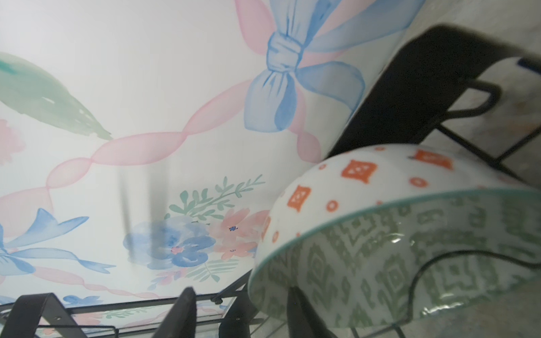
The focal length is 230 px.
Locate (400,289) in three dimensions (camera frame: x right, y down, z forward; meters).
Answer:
(0.075, 0.066, 0.145)

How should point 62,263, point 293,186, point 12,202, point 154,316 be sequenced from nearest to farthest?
point 293,186
point 12,202
point 62,263
point 154,316

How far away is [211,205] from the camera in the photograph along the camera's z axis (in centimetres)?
29.1

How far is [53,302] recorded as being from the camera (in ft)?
0.48

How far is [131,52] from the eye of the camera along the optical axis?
151 mm

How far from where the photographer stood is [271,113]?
0.22m

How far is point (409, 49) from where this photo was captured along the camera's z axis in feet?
0.31

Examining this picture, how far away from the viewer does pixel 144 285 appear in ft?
1.33

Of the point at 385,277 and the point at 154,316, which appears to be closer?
the point at 385,277

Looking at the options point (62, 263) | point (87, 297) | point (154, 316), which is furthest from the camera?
point (154, 316)

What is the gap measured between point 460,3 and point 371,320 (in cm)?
18.2

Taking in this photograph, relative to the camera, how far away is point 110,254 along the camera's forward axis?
12.26 inches

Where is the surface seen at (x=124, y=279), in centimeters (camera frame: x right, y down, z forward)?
(-26.1, 18.6, 37.4)

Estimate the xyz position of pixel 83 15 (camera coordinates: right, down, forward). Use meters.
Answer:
(-0.118, -0.091, 0.130)

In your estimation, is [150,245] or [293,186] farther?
[150,245]

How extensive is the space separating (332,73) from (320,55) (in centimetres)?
2.1

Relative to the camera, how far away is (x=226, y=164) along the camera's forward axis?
248 millimetres

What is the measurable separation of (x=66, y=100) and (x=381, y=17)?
0.816 feet

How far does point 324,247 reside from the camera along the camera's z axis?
0.515 ft

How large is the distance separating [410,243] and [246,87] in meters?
0.15

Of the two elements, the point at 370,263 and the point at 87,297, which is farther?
the point at 87,297

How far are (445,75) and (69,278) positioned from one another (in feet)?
1.64
